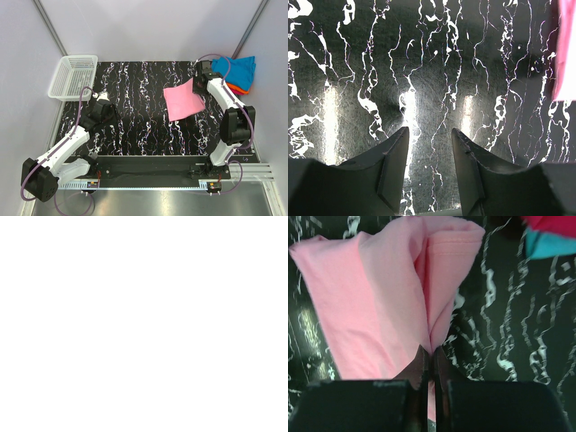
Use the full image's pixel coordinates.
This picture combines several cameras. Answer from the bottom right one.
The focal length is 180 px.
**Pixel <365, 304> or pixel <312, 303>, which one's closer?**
Pixel <365, 304>, by the look of it.

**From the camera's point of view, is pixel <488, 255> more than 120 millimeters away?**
Yep.

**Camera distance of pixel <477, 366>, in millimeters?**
Looks like 292 millimeters.

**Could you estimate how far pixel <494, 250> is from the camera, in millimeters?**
Its depth is about 242 millimeters.

